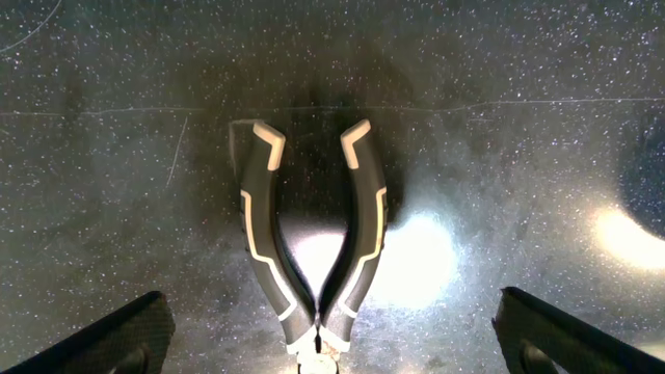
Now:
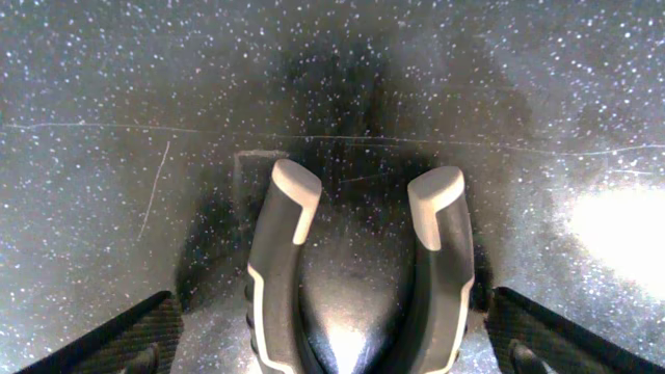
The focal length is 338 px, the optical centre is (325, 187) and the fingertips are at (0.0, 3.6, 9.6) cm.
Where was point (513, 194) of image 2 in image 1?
[410, 139]
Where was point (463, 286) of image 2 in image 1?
[377, 192]
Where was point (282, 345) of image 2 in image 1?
[265, 243]
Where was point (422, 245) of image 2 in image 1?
[348, 167]
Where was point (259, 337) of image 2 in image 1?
[250, 238]
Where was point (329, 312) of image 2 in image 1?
[298, 231]
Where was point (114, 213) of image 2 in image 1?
[151, 168]
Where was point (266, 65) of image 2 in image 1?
[246, 66]
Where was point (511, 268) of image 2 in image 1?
[417, 191]
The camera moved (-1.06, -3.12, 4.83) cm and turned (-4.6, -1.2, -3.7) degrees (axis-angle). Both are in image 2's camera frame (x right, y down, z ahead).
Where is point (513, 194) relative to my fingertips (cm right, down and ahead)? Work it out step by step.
Match in image 1: (410, 139)
Lens distortion: small
Without the rotation = (410, 139) rotated by (4.6, 1.2, 3.7) degrees = (423, 117)
Shift in x = 423 - 513 = -90 px
Pixels from centre = 423 - 325 = 98 px
Depth = (focal length * move right - pixels from centre * move ahead) / shift = (338 * (-1.06) - 98 * 4.83) / (-90) = (-358.28 - 473.34) / (-90) = -831.62 / (-90) = 9.2 cm
Right of the camera = (x - centre x) * depth / focal length = (513 - 325) * 9.2 / 338 = 5.1 cm
Down from the camera = (y - centre y) * depth / focal length = (194 - 187) * 9.2 / 338 = 0.2 cm
Offset = (right, down, depth) - fingertips = (5.1, 0.2, 9.2) - (0.0, 3.6, 9.6) = (5.1, -3.4, -0.4) cm
Is that point where the fingertips would close? no
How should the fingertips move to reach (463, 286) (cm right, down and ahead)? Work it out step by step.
Match in image 1: (377, 192)
Lens distortion: small
Without the rotation = (377, 192) rotated by (4.6, 1.2, 3.7) degrees = (385, 168)
Shift in y = 168 - 286 = -118 px
Pixels from centre = 168 - 187 = -19 px
Depth = (focal length * move down - pixels from centre * move ahead) / shift = (338 * (-3.12) - (-19) * 4.83) / (-118) = (-1054.56 - (-91.77)) / (-118) = -962.79 / (-118) = 8.2 cm
Right of the camera = (x - centre x) * depth / focal length = (463 - 325) * 8.2 / 338 = 3.3 cm
Down from the camera = (y - centre y) * depth / focal length = (286 - 187) * 8.2 / 338 = 2.4 cm
Offset = (right, down, depth) - fingertips = (3.3, 2.4, 8.2) - (0.0, 3.6, 9.6) = (3.3, -1.2, -1.4) cm
Is that point where the fingertips would close? maybe
